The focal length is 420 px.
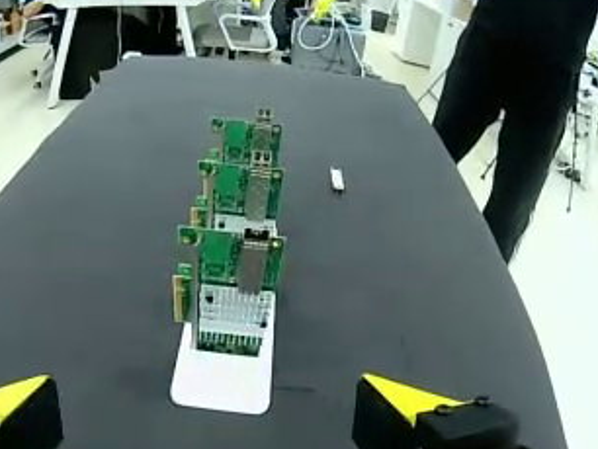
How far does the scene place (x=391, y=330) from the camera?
1.266ft

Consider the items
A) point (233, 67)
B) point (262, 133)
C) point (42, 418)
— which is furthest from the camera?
point (233, 67)

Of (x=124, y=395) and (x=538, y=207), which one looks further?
(x=538, y=207)

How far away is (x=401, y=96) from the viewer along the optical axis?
0.886 m

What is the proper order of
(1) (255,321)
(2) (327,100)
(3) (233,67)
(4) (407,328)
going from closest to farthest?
1. (1) (255,321)
2. (4) (407,328)
3. (2) (327,100)
4. (3) (233,67)

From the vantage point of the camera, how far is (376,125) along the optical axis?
0.735 metres

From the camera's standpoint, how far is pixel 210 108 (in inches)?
27.56

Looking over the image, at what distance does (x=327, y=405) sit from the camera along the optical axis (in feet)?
1.037

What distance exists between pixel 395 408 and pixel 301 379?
0.844ft

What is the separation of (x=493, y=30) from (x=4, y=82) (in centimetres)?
336.1

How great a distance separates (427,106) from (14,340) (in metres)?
3.257

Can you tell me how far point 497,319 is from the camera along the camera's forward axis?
1.362 ft

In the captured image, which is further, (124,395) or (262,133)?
(262,133)

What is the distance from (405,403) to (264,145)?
0.300 m

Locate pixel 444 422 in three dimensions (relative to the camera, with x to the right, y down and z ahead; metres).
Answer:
(0.032, 0.040, 0.075)

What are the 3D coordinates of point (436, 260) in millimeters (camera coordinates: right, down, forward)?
(166, 41, 475)

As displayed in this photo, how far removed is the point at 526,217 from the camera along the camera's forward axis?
48.52 inches

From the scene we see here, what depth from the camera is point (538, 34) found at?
0.903 m

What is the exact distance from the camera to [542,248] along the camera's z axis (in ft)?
6.202

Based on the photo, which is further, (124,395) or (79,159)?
(79,159)

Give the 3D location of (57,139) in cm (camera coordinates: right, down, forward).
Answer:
(-37.6, -14.1, 56.6)

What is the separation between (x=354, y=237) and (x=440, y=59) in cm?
320.4

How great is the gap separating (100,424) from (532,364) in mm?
418
